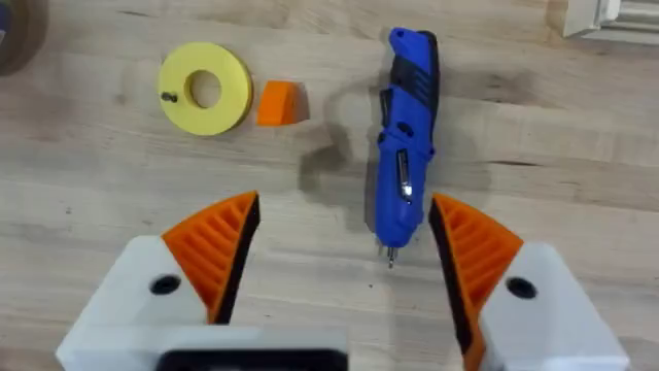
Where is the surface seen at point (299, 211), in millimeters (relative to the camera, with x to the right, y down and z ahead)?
(-37, 34, 402)

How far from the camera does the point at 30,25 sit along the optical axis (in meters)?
0.374

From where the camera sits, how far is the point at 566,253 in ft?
1.327

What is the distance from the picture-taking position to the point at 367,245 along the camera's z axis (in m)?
0.407

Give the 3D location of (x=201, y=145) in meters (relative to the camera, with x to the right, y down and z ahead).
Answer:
(-0.138, -0.035, 0.392)

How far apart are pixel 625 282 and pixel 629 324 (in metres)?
0.049

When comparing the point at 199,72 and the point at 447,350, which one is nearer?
the point at 199,72

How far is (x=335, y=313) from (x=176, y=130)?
261 millimetres

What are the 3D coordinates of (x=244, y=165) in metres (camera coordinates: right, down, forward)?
(-0.094, -0.015, 0.395)

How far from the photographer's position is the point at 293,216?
0.403 metres

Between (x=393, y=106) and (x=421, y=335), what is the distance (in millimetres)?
258

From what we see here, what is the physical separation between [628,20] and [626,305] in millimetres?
297

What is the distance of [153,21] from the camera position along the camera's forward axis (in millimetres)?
371

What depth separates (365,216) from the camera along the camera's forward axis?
40.2cm

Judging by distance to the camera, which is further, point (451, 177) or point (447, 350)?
point (447, 350)

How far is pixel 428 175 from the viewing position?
394mm

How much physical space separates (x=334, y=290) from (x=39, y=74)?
1.240 ft

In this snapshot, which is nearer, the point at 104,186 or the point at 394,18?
the point at 394,18

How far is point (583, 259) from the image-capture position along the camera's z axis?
0.405 meters

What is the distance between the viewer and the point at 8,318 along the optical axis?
429 millimetres

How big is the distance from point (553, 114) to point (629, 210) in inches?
5.25
